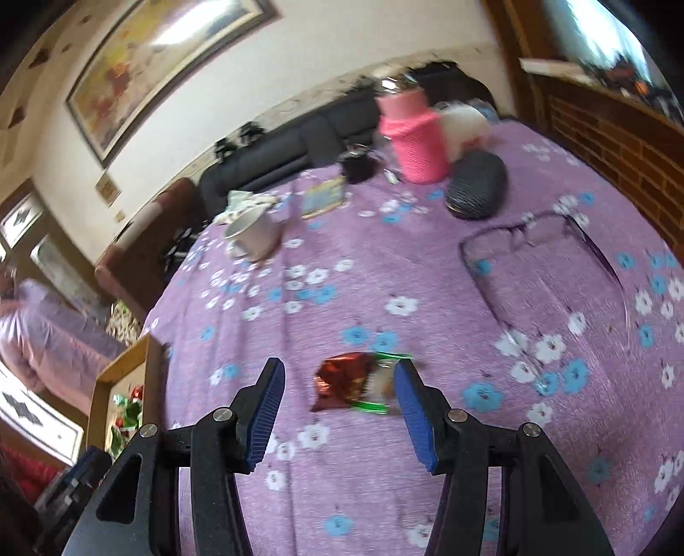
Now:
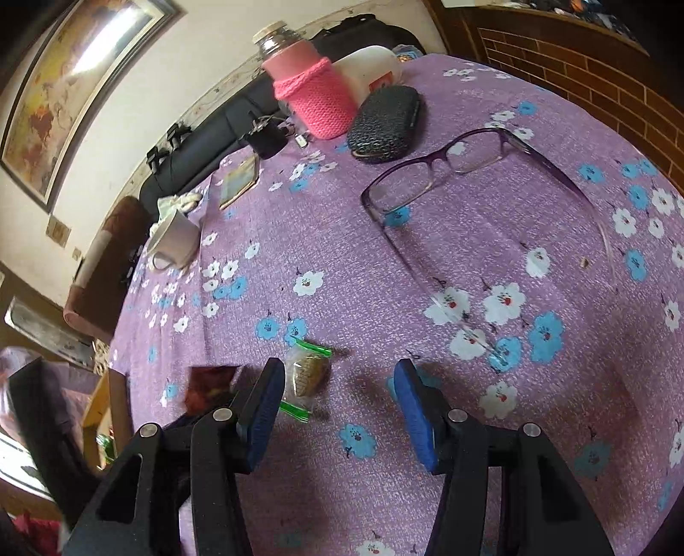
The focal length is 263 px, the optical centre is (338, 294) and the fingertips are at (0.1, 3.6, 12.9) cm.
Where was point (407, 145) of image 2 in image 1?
[492, 209]
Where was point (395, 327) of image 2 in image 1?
[472, 352]
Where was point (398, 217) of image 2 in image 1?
[480, 268]
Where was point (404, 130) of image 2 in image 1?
[492, 196]
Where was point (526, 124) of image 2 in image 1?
[585, 211]
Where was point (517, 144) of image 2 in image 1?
[577, 229]
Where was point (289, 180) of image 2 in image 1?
[381, 211]
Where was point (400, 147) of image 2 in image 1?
[487, 210]
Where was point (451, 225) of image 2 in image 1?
[520, 283]
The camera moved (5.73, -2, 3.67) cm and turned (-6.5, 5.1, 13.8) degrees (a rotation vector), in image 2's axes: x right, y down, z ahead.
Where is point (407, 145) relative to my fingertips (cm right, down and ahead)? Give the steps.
Match in image 1: (492, 209)
Lens distortion: too large to triangulate
Estimated depth: about 21.2 cm
Right of the camera: about 6.5 cm
Down from the camera: about -14.0 cm
Offset = (right, down, depth) - fingertips = (6.5, -14.0, 21.2) - (0.1, 3.6, 12.9) = (6.4, -17.6, 8.3) cm
Would the fingertips close on that exact spot? no
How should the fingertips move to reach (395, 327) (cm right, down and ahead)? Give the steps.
Match in image 1: (472, 352)
Lens distortion: too large to triangulate
Estimated depth: about 15.3 cm
Right of the camera = (x - centre x) * depth / focal length = (395 - 338) * 15.3 / 263 = 3.3 cm
Down from the camera = (y - centre y) * depth / focal length = (327 - 294) * 15.3 / 263 = 1.9 cm
Offset = (right, down, depth) - fingertips = (3.3, 1.9, 15.3) - (0.1, 3.6, 12.9) = (3.2, -1.7, 2.4) cm
Would the fingertips close on that exact spot? no
